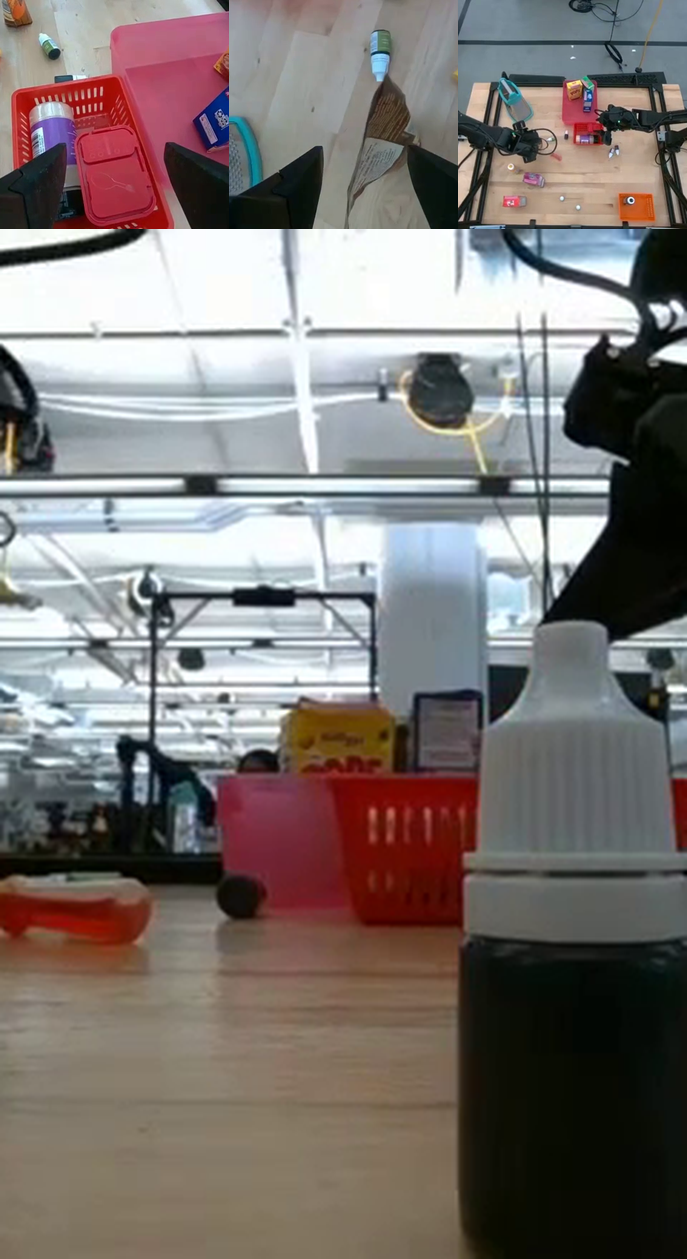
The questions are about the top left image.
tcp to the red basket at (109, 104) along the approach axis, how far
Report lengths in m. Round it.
About 0.13 meters.
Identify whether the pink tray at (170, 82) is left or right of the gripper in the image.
Right!
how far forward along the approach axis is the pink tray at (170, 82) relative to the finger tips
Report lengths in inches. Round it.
Around 7 inches to go.
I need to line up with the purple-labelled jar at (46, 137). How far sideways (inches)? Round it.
My estimate is 2 inches left.
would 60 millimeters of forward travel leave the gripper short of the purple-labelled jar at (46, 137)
yes
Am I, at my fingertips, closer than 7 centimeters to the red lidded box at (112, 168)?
yes
